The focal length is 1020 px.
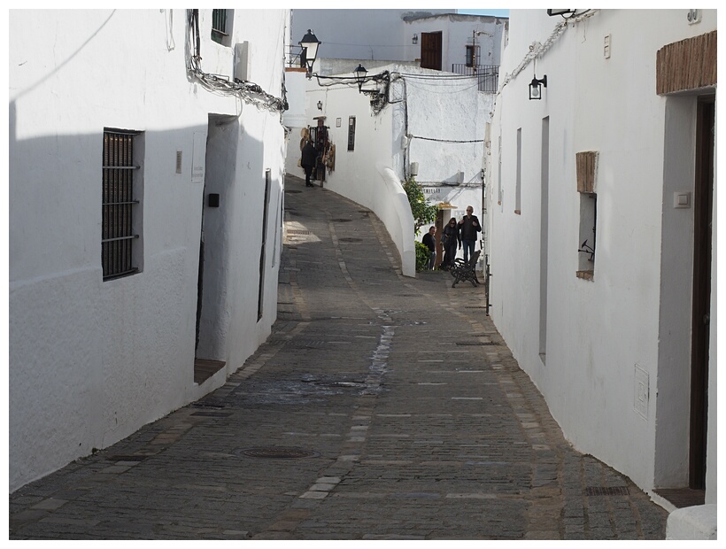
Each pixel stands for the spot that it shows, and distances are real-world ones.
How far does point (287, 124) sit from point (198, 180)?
679cm

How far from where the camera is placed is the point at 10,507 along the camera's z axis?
6020 mm

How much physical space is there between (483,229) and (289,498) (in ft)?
58.4

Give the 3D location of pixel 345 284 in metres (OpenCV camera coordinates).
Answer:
(-0.39, 0.23, 23.31)

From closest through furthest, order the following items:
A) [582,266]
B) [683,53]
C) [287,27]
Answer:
[683,53]
[582,266]
[287,27]

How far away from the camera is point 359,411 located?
10477 millimetres

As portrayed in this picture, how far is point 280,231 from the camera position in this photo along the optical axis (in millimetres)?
18406

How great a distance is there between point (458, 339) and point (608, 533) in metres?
10.3

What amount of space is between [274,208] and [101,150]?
8323 millimetres

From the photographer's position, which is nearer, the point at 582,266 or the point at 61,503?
the point at 61,503

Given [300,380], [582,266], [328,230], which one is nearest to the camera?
[582,266]

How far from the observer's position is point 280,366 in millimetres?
13469

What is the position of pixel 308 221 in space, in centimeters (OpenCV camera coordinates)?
(-163, -158, 3059)

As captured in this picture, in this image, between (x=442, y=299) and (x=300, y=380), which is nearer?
(x=300, y=380)

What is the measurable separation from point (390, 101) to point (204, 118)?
2123 centimetres

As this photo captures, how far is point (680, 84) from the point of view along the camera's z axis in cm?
571

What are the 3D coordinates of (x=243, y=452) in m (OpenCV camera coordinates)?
(-0.98, 1.46, 8.37)

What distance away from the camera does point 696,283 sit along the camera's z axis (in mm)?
6117

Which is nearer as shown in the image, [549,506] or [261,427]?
[549,506]

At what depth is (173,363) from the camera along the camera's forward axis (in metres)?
9.99

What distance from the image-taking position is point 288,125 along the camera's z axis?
17.3 metres

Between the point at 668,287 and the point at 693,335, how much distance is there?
33 cm

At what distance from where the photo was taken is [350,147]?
3534cm
